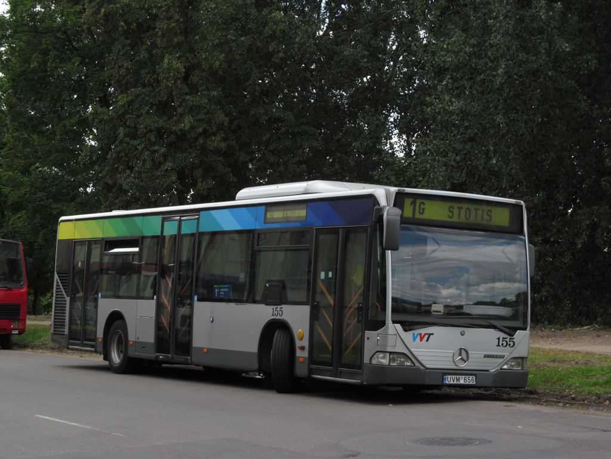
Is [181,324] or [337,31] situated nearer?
[181,324]

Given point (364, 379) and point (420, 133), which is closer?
point (364, 379)

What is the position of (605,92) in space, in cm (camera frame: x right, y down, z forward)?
(920, -419, 2558)

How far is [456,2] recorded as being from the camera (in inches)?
1046

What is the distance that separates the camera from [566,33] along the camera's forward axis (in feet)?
78.6

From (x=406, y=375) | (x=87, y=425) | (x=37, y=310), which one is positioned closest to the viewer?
(x=87, y=425)

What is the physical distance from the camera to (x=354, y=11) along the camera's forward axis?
35469 mm

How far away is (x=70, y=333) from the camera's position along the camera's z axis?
1898 cm

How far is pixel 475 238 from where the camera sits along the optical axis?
12.2m

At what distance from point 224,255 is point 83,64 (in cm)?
2551

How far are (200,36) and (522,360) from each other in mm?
23403

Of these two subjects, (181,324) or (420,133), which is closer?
(181,324)

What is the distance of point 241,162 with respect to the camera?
111ft

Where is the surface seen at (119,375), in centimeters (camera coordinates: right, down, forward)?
(-383, 299, 1717)

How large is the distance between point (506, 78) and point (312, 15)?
1517 centimetres

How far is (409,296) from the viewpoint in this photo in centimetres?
1155

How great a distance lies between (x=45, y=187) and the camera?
37906mm

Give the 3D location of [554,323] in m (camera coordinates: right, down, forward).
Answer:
(7.87, 2.96, 26.45)

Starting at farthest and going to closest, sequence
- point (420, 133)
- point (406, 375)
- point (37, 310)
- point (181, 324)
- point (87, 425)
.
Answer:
point (37, 310), point (420, 133), point (181, 324), point (406, 375), point (87, 425)

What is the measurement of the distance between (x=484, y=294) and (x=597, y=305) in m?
16.5

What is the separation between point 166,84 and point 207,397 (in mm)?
20425

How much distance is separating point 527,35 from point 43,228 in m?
24.0

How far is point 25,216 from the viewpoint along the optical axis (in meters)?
37.8
